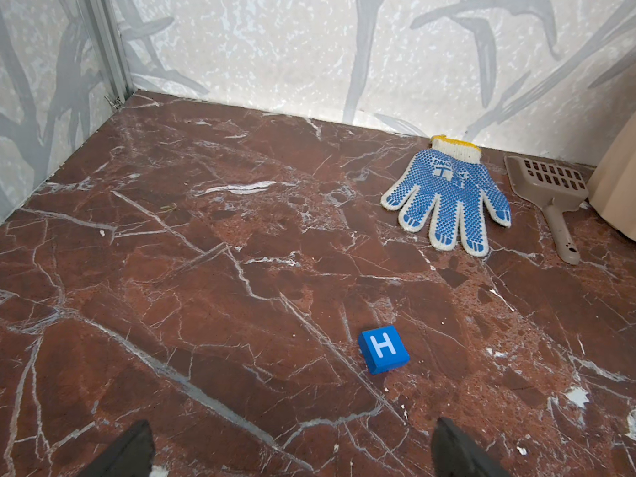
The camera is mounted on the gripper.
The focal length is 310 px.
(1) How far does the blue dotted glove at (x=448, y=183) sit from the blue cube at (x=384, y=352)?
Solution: 270 mm.
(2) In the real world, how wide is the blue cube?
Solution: 33 mm.
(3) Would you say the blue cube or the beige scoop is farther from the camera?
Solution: The beige scoop.
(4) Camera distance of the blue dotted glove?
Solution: 411 mm.
